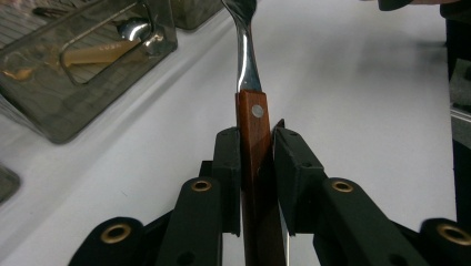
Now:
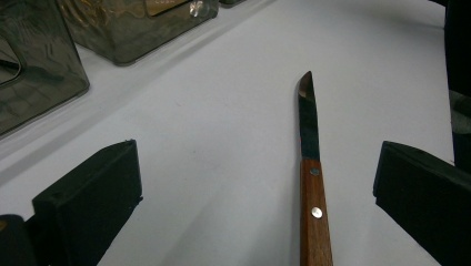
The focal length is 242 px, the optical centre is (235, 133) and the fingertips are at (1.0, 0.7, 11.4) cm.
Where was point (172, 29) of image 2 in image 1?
[120, 82]
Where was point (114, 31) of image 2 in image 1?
[34, 108]
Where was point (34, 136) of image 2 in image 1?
out of view
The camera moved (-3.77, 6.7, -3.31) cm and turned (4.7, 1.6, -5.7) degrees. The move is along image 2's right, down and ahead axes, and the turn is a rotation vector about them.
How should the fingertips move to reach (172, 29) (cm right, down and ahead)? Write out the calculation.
Same point in image 1: (120, 82)
Lens distortion: small
Without the rotation = (120, 82) rotated by (-4.7, -1.6, 5.7) degrees = (118, 90)
Disparity in y = 90 - 29 = 61 px
Pixels from centre = 90 - 133 = -43 px
Depth = (focal length × move down - pixels from centre × move ahead) / disparity = (242 × 6.7 - (-43) × (-3.31)) / 61 = (1621.4 - 142.33) / 61 = 1479.07 / 61 = 24.2 cm
Right of the camera = (x - centre x) × depth / focal length = (172 - 235) × 24.2 / 242 = -6.3 cm
Down from the camera = (y - centre y) × depth / focal length = (29 - 133) × 24.2 / 242 = -10.4 cm
Offset = (right, down, depth) - fingertips = (-6.3, -10.4, 24.2) - (1.0, 0.7, 11.4) = (-7.3, -11.1, 12.8) cm
Between the fingers? no
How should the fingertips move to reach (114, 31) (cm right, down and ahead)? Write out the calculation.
Same point in image 1: (34, 108)
Lens distortion: small
Without the rotation = (34, 108) rotated by (-4.7, -1.6, 5.7) degrees = (27, 107)
Disparity in x = 27 - 114 = -87 px
Pixels from centre = 27 - 235 = -208 px
Depth = (focal length × move right - pixels from centre × move ahead) / disparity = (242 × (-3.77) - (-208) × (-3.31)) / (-87) = (-912.34 - 688.48) / (-87) = -1600.82 / (-87) = 18.4 cm
Right of the camera = (x - centre x) × depth / focal length = (114 - 235) × 18.4 / 242 = -9.2 cm
Down from the camera = (y - centre y) × depth / focal length = (31 - 133) × 18.4 / 242 = -7.8 cm
Offset = (right, down, depth) - fingertips = (-9.2, -7.8, 18.4) - (1.0, 0.7, 11.4) = (-10.2, -8.5, 7.0) cm
Between the fingers? no
